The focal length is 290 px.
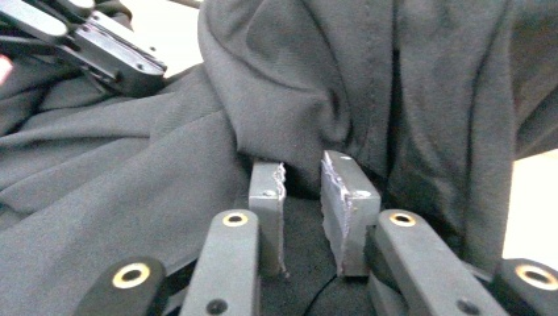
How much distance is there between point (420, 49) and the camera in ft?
0.270

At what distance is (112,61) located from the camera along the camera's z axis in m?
0.147

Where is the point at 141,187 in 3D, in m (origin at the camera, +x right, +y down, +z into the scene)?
(-0.059, 0.013, 0.122)

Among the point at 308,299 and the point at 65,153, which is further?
the point at 65,153

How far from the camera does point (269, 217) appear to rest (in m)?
0.080

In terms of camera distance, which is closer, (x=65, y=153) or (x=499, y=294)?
(x=499, y=294)

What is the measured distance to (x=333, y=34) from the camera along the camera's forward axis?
8.9cm

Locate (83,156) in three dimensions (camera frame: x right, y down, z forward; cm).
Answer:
(-10.5, -0.1, 15.4)

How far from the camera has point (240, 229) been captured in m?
0.068

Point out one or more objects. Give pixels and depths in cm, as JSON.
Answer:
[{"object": "garment", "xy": [309, 99], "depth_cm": 10.2}]

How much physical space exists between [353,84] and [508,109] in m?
0.042

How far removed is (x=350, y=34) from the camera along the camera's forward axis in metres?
0.087

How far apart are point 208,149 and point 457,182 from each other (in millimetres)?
95

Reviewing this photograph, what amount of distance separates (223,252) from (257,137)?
0.051 meters

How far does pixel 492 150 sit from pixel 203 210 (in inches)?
3.88

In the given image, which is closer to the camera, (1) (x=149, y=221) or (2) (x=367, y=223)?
(2) (x=367, y=223)

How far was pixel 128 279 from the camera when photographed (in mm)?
58

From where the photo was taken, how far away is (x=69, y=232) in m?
0.113
